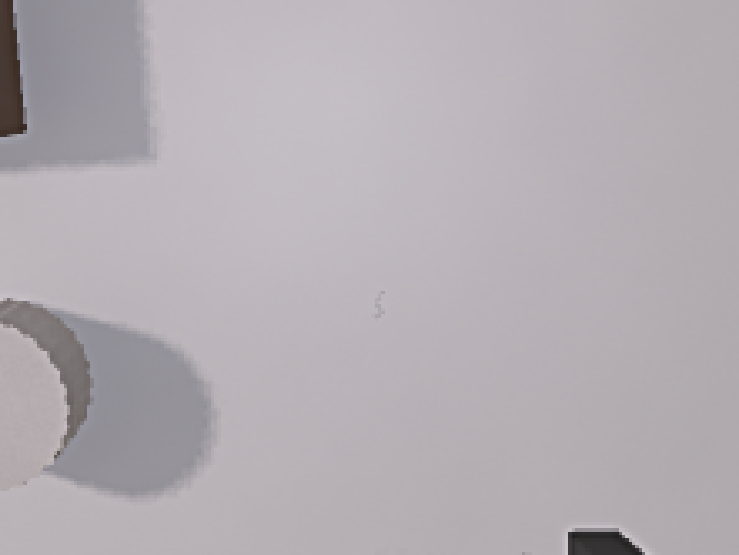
**Question:** Next, the distance between the point at 620,35 and the point at 409,5.
A) 33 mm B) 319 mm C) 70 mm D) 149 mm
**Answer:** A)

**Question:** What's the length of the vector from the point at 309,402 to the point at 165,292?
A) 68 mm B) 31 mm
**Answer:** B)

**Question:** What depth would a depth sensor at the camera report for the point at 309,402?
A) 197 mm B) 94 mm
**Answer:** A)

